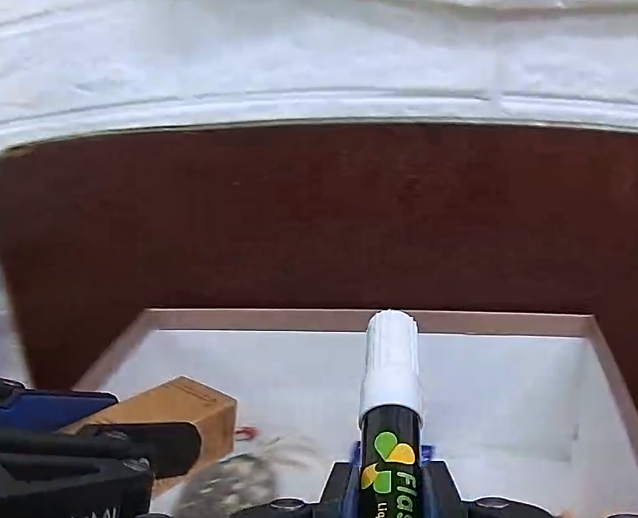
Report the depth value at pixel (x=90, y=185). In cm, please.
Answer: about 41.6 cm
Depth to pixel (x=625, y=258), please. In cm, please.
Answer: about 35.7 cm
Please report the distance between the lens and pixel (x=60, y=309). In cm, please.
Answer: about 45.4 cm
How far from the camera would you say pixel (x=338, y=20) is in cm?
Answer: about 37.2 cm
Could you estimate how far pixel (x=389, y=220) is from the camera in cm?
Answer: about 38.2 cm
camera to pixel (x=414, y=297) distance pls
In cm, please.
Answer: about 39.4 cm
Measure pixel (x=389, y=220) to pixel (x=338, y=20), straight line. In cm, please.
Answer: about 13.2 cm
